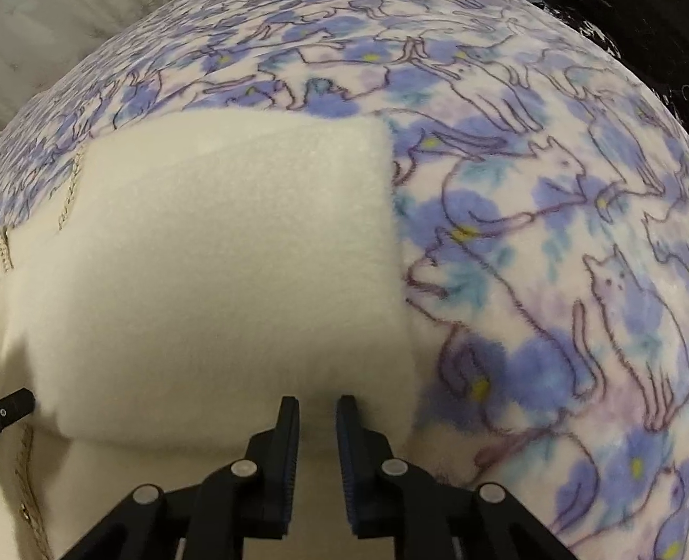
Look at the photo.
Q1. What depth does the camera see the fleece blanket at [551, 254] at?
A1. 147 mm.

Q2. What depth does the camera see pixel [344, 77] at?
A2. 223 mm.

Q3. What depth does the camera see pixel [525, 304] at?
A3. 140 mm.

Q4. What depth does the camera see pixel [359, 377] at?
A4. 123 mm.

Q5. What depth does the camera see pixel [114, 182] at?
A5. 203 mm.

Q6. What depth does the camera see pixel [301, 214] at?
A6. 158 mm.

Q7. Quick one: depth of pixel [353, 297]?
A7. 134 mm.

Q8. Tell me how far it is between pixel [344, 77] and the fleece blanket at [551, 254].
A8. 197 mm.

